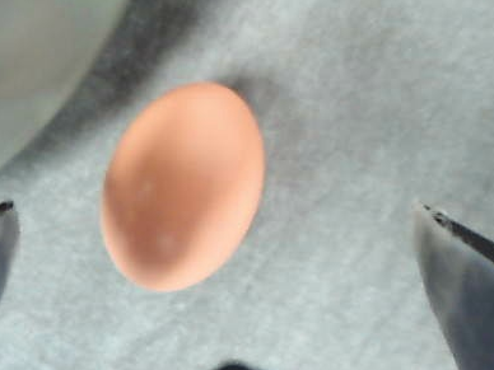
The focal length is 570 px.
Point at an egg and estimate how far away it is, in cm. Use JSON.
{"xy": [183, 186], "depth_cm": 14.8}
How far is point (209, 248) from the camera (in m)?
0.151
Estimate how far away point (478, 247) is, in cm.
11.2
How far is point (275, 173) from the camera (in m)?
0.181
